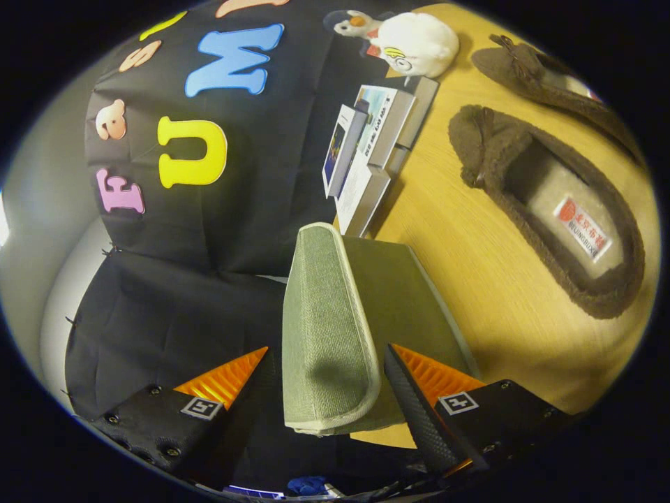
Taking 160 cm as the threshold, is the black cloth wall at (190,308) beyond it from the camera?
no

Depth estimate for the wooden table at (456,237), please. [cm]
approx. 25.5 cm

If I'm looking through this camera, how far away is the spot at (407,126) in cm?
approx. 30.8 cm

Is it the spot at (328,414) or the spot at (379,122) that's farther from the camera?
the spot at (379,122)

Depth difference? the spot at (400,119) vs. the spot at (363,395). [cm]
approx. 18.2 cm

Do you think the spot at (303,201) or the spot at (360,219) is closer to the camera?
the spot at (360,219)

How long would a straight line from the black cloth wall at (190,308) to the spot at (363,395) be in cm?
approx. 98.6 cm

